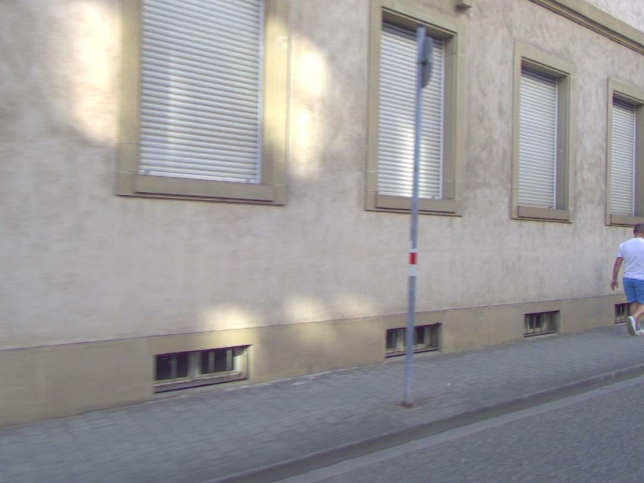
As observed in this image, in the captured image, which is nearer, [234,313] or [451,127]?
[234,313]

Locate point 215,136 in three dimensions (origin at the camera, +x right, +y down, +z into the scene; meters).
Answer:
(-1.03, -0.97, 4.90)

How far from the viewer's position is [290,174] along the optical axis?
524 cm

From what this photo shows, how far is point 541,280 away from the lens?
836cm

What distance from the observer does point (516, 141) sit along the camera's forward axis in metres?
8.10

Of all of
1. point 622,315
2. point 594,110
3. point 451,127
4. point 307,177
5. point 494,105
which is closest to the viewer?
point 307,177

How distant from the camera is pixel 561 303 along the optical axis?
871cm

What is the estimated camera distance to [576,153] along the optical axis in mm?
8909

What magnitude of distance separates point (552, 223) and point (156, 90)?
6.48 m

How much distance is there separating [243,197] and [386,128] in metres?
2.30

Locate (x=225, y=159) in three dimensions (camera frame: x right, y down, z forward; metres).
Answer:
(-0.95, -0.77, 4.97)

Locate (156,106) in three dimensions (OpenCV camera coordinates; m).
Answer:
(-1.48, -1.16, 4.48)

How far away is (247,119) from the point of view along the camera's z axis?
5.09 meters

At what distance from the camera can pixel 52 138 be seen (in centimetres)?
378

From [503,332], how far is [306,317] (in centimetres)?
356

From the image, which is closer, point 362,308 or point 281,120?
point 281,120

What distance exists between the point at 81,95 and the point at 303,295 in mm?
2797

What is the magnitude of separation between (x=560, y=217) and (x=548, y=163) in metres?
0.85

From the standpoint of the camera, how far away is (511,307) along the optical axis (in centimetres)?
783

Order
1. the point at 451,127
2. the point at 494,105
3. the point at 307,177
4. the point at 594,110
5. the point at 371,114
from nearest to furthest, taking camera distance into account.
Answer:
the point at 307,177 → the point at 371,114 → the point at 451,127 → the point at 494,105 → the point at 594,110

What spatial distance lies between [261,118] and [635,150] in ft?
27.5

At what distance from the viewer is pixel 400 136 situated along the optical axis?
21.5 ft
